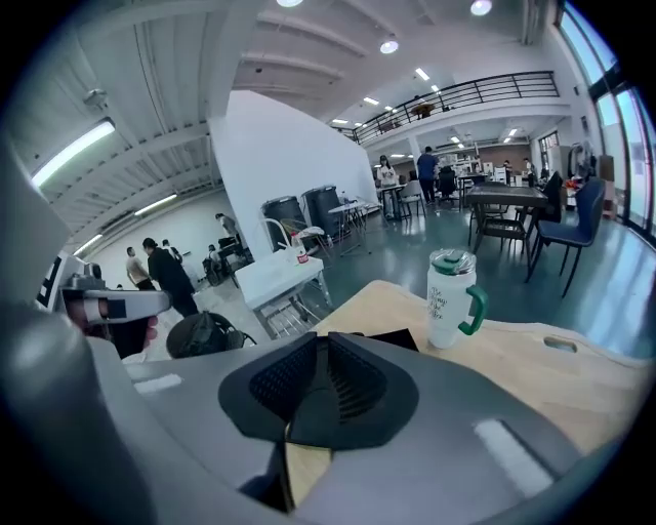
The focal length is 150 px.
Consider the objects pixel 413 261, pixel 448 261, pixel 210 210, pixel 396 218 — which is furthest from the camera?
pixel 210 210

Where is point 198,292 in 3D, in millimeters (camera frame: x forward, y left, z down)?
(3444, 3416, 920)

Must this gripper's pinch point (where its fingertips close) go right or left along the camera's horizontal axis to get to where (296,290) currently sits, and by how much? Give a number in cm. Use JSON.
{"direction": "left", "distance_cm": 16.6}

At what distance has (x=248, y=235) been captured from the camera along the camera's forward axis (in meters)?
1.895

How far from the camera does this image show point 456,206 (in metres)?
2.958

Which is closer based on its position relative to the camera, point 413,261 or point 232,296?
point 413,261

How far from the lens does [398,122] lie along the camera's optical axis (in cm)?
426.9

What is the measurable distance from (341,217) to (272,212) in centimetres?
126.7

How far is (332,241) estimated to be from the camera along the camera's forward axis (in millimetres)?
2782

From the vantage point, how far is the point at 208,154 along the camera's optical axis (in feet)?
7.091

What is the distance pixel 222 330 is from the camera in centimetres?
103.4

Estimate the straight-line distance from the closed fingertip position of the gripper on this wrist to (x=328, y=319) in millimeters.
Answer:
454

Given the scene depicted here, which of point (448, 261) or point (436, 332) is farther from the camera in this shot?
point (436, 332)

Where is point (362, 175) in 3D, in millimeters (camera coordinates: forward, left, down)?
(3936, -1020, -2289)

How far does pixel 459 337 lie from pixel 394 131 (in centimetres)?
630.9

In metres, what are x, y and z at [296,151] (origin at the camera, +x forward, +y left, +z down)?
(2.613, 0.550, -2.064)

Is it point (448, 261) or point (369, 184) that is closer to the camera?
point (448, 261)

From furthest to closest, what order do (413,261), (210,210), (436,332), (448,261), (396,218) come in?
(210,210) > (396,218) > (413,261) > (436,332) > (448,261)

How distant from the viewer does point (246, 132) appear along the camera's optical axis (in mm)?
1941

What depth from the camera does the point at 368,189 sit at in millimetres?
4106

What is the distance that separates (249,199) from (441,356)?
7.294 ft

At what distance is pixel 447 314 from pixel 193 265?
18.371ft

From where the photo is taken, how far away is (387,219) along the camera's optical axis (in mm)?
3407

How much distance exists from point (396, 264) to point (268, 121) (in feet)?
10.477

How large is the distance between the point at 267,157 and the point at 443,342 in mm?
2966

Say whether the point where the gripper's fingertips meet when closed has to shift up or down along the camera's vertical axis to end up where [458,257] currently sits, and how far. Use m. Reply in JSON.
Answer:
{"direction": "up", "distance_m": 0.054}

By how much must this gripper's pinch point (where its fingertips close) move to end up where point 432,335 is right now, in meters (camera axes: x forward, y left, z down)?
(0.200, -0.262, 0.132)
